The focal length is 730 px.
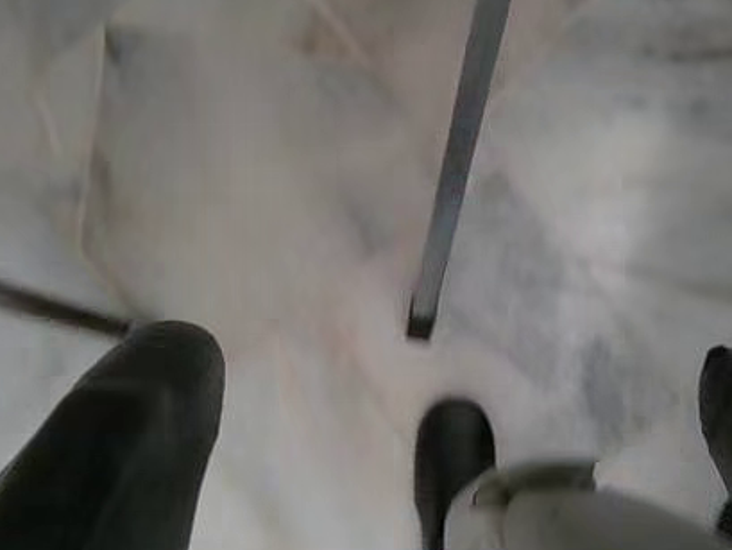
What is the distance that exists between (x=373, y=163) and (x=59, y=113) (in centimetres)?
27.7

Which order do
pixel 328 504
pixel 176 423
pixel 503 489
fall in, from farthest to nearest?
1. pixel 328 504
2. pixel 503 489
3. pixel 176 423

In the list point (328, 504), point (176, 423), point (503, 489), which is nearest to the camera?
point (176, 423)

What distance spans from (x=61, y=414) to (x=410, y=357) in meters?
0.561

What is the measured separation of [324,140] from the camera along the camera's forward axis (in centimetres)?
64.7

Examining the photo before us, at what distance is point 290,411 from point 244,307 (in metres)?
0.097

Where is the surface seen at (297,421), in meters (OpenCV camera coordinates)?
(-0.057, 0.125, 0.622)

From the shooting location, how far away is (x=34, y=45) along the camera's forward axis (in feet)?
2.156

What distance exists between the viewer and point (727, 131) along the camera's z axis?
2.136 feet

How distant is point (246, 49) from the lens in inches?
25.82

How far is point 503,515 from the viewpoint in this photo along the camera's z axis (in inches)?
13.42

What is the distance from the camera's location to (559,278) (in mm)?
634

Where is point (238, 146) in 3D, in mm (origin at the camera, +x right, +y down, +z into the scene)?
(-111, -112, 647)

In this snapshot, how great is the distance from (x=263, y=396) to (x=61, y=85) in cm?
32.5

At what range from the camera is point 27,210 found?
2.107 feet

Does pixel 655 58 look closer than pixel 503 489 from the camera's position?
No

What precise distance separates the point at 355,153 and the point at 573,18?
0.777 feet

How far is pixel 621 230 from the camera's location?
640mm

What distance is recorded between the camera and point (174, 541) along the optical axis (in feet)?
0.266

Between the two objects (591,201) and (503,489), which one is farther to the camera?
(591,201)

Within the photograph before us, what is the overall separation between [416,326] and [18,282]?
0.342 metres

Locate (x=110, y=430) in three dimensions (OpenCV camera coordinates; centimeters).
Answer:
(-2.4, 1.5, 7.0)
